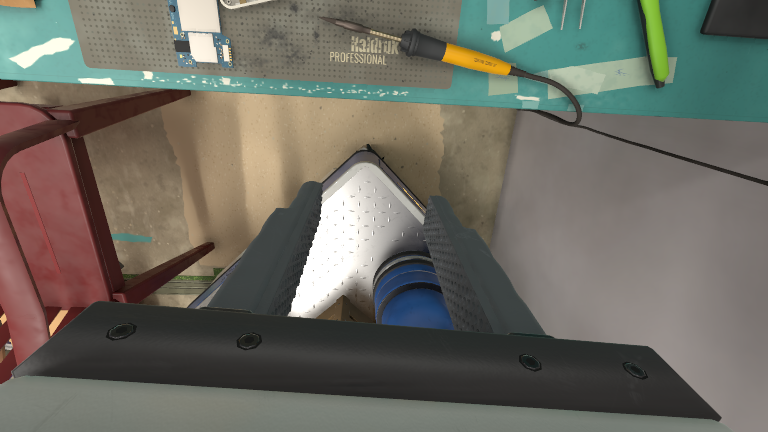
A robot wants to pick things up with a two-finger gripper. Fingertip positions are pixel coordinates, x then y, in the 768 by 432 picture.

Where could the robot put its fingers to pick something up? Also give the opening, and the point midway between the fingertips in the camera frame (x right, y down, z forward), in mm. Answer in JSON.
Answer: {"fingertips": [[458, 81], [475, 35]], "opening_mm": 36, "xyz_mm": [69, -131, 288]}

